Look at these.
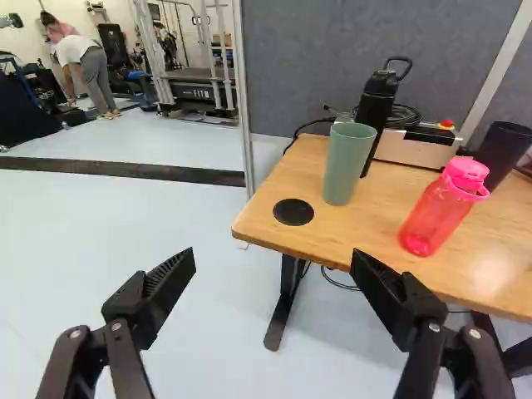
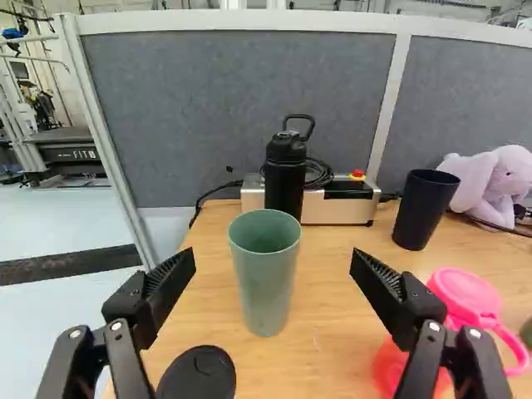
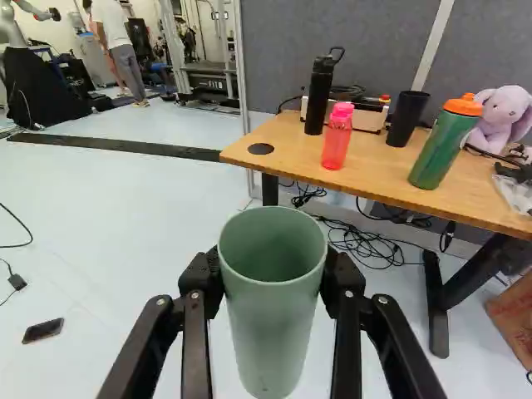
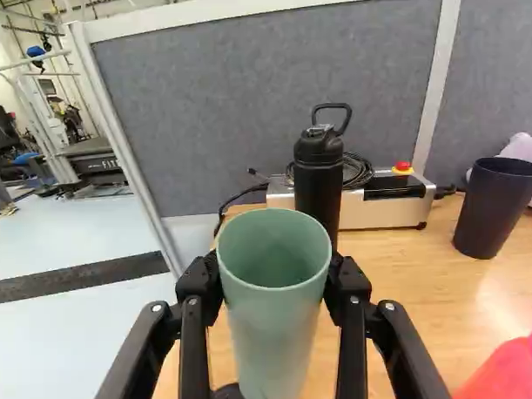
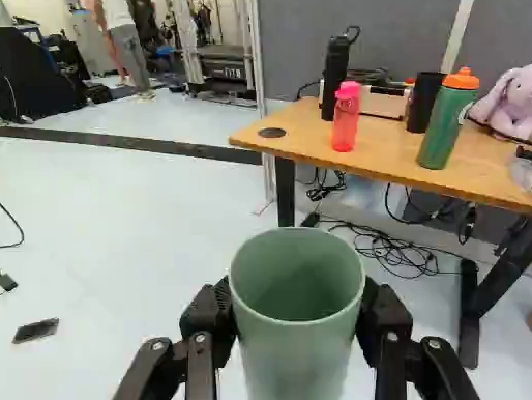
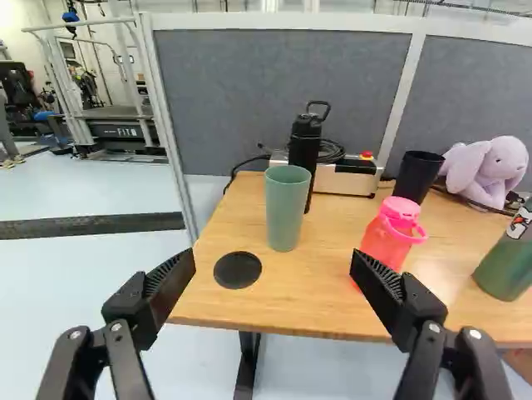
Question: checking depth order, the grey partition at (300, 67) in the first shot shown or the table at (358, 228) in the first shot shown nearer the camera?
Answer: The table

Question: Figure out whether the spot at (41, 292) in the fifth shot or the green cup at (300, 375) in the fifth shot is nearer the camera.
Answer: The green cup at (300, 375) in the fifth shot

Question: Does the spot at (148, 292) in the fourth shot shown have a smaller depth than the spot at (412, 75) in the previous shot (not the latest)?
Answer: No

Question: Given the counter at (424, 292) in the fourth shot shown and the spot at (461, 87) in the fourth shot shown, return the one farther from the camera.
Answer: The spot at (461, 87) in the fourth shot shown

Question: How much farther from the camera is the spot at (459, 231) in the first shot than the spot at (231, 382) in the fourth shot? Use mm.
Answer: 160 mm

